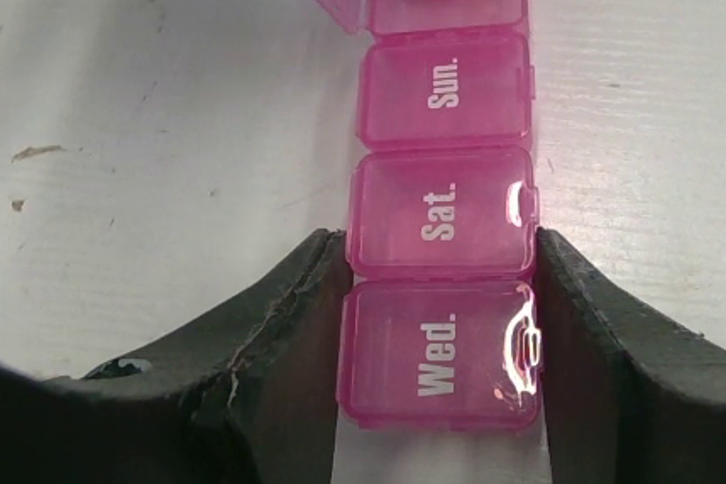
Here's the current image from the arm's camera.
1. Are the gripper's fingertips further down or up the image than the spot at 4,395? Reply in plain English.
The gripper's fingertips are further up in the image.
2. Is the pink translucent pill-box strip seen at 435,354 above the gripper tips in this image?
No.
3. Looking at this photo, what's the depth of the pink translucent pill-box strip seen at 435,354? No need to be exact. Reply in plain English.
The pink translucent pill-box strip seen at 435,354 sits 5 in from the camera.
